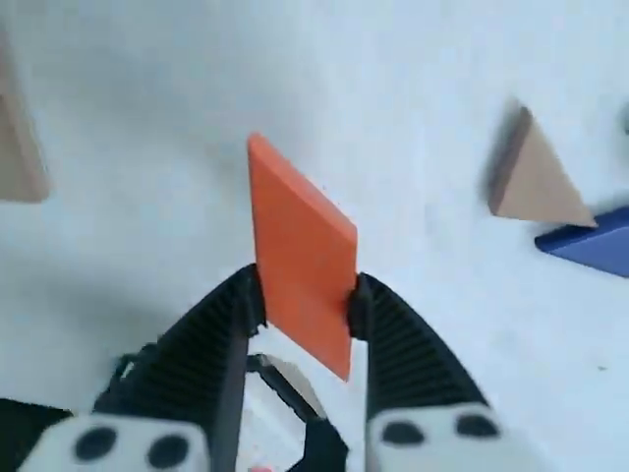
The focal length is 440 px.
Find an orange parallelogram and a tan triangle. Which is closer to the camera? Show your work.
Orange parallelogram: pixel (300, 251), depth ≈ 11.3 cm
Tan triangle: pixel (536, 181), depth ≈ 13.5 cm
Depths: 11.3 < 13.5
Closer: orange parallelogram
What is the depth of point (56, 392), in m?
0.238
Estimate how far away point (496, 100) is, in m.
0.130
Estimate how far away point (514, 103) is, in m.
0.130
